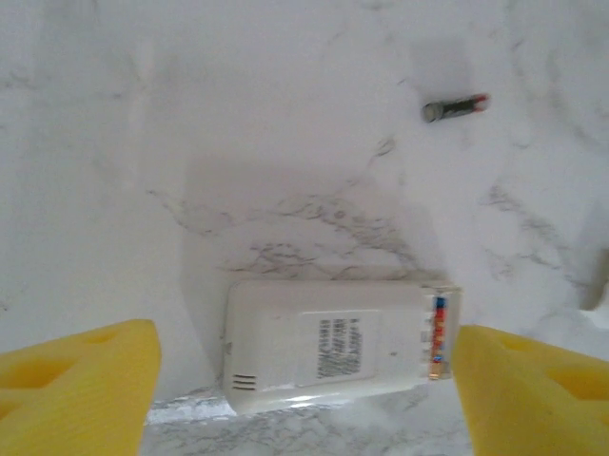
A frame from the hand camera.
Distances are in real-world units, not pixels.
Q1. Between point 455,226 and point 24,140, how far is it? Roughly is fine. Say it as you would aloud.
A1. twenty-one centimetres

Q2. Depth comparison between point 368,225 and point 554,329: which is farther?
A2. point 554,329

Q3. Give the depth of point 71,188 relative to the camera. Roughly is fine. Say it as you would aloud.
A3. thirteen centimetres

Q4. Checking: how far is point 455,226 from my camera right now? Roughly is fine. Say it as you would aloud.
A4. twenty-one centimetres

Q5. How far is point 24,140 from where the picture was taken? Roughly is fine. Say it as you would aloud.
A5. thirteen centimetres

